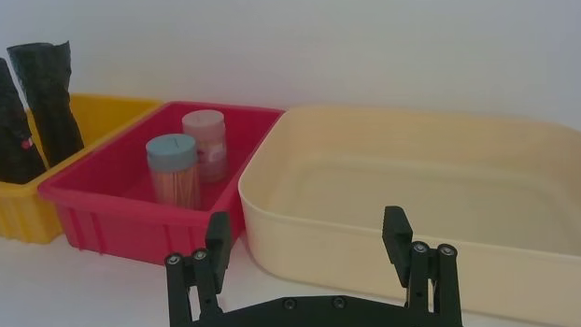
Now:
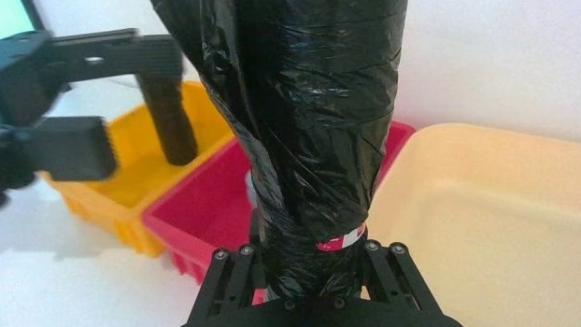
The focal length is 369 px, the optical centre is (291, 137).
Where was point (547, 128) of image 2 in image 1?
[363, 103]
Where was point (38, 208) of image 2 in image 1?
out of view
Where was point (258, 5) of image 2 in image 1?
moved
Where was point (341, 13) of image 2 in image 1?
moved
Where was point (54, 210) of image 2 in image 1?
out of view
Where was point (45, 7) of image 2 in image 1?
out of view
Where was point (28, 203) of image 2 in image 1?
out of view
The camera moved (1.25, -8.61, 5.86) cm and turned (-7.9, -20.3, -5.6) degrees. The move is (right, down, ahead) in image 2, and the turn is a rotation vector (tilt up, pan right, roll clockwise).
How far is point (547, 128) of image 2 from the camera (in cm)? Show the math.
In image 1: (363, 103)
Lens distortion: small
Without the rotation = (363, 103) rotated by (7.9, 20.3, 5.6) degrees = (526, 57)
Disparity in y = 57 - 128 = -71 px
Pixels from centre = 57 - 137 = -80 px
Depth = (focal length * move down - pixels from centre * move ahead) / disparity = (369 * (-8.61) - (-80) * 5.86) / (-71) = (-3177.09 - (-468.8)) / (-71) = -2708.29 / (-71) = 38.1 cm
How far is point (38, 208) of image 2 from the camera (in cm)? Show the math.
In image 1: out of view, so can't triangulate
Depth by eye: about 43.8 cm
